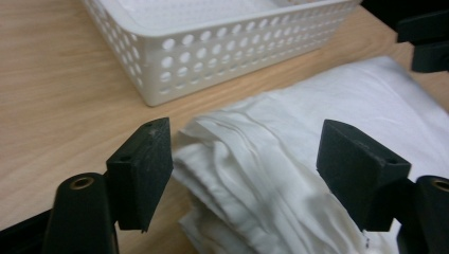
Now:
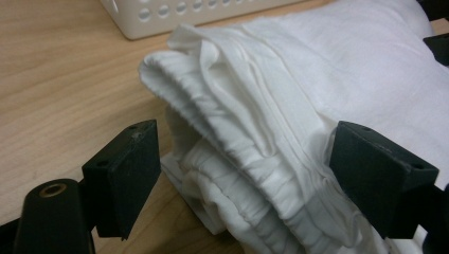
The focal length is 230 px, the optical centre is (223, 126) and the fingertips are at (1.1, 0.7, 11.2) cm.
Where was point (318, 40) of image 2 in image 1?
[311, 116]
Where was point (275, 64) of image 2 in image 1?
[273, 146]
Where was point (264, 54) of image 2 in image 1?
[263, 139]
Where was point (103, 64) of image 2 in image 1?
[129, 131]
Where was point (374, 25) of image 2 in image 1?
[357, 102]
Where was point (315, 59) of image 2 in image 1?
[308, 136]
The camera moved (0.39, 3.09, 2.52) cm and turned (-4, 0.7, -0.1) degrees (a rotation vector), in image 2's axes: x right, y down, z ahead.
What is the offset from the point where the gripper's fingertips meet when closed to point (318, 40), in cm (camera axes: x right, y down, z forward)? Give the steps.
Match in image 1: (311, 116)
Lens distortion: small
Corrected for the turn = (311, 116) rotated by (4, -0.7, 0.1) degrees = (308, 100)
Parallax in y = 100 - 40 = 60 px
Pixels from centre = 100 - 126 = -26 px
Depth = (focal length * move down - pixels from centre * move ahead) / parallax = (230 * 3.09 - (-26) * 2.52) / 60 = (710.7 - (-65.52)) / 60 = 776.22 / 60 = 12.9 cm
Right of the camera = (x - centre x) * depth / focal length = (318 - 223) * 12.9 / 230 = 5.3 cm
Down from the camera = (y - centre y) * depth / focal length = (40 - 126) * 12.9 / 230 = -4.8 cm
From the fingertips = (right, down, depth) - fingertips = (5.3, -4.8, 12.9) - (1.1, 0.7, 11.2) = (4.2, -5.5, 1.7) cm
Would closing now pinch that exact spot? no
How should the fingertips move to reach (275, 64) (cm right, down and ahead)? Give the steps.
Match in image 1: (273, 146)
Lens distortion: small
Corrected for the turn = (273, 146) rotated by (4, -0.7, 0.1) degrees = (270, 130)
Parallax in y = 130 - 64 = 66 px
Pixels from centre = 130 - 126 = 4 px
Depth = (focal length * move down - pixels from centre * move ahead) / parallax = (230 * 3.09 - 4 * 2.52) / 66 = (710.7 - 10.08) / 66 = 700.62 / 66 = 10.6 cm
Right of the camera = (x - centre x) * depth / focal length = (275 - 223) * 10.6 / 230 = 2.4 cm
Down from the camera = (y - centre y) * depth / focal length = (64 - 126) * 10.6 / 230 = -2.9 cm
From the fingertips = (right, down, depth) - fingertips = (2.4, -2.9, 10.6) - (1.1, 0.7, 11.2) = (1.3, -3.6, -0.6) cm
Would closing now pinch that exact spot? no
